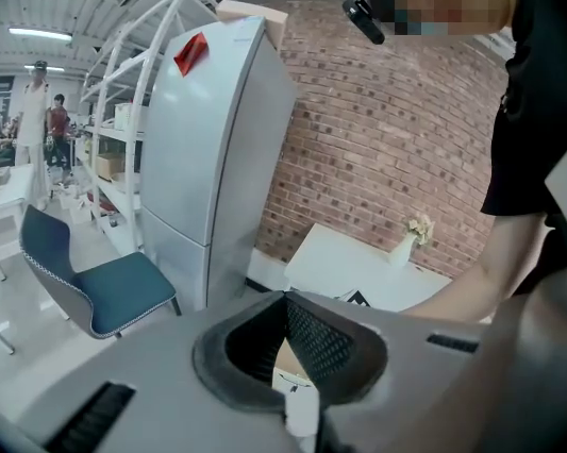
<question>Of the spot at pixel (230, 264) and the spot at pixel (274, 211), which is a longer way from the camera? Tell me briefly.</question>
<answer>The spot at pixel (274, 211), by depth.</answer>
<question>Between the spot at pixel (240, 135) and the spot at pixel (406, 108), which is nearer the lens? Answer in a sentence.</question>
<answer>Pretty sure it's the spot at pixel (240, 135).</answer>
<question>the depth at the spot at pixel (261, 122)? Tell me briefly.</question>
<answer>0.586 m from the camera.</answer>
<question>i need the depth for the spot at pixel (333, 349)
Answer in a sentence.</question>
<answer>The spot at pixel (333, 349) sits about 0.067 m away.</answer>
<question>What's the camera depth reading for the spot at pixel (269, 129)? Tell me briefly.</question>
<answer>Somewhere near 0.670 m.</answer>
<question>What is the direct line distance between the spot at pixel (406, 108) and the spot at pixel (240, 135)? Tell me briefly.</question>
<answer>Estimated: 0.935 m.</answer>
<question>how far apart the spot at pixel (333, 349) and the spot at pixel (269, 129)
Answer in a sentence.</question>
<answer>My estimate is 0.798 m.</answer>
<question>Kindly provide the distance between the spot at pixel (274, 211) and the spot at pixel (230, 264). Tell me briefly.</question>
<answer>About 0.456 m, straight-line.</answer>
